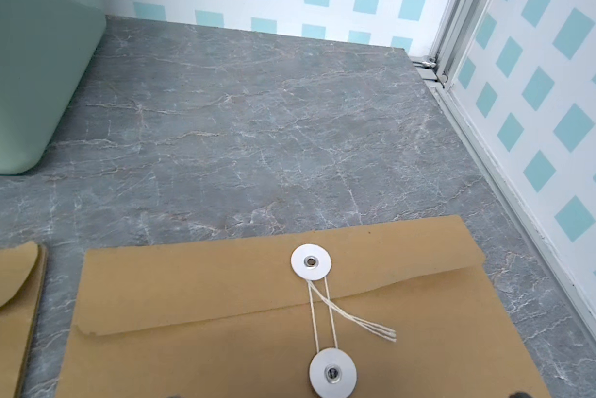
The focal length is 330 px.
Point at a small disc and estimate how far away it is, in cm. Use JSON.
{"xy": [334, 376], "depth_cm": 16.8}
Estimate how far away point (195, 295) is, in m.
0.178
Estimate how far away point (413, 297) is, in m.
0.204
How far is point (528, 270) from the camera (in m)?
0.245
